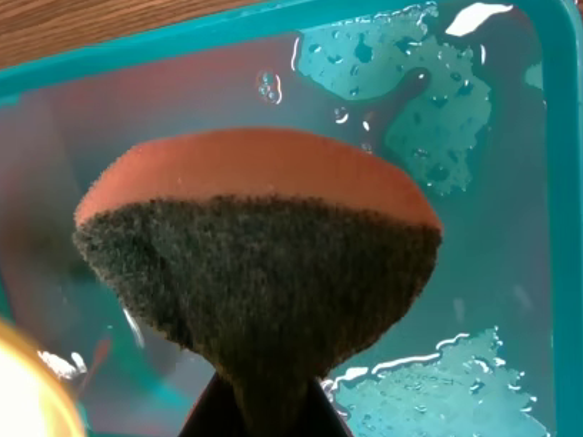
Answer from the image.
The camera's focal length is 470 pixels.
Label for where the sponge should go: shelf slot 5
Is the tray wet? Yes, it's wet.
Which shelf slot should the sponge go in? Slot 5
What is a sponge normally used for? Scrubbing and cleaning
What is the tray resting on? The tray is on a wood-grain surface.
Estimate how far from the lens the tray located at (560, 237) is. Report lengths in millimeters. 242 mm
If you measured from the camera, would the surface at (575, 6) or the surface at (60, 86) be closer? the surface at (575, 6)
Assess if the surface at (136, 17) is at a larger distance from the camera than the orange-and-dark scrub sponge located at (256, 260). True or false? true
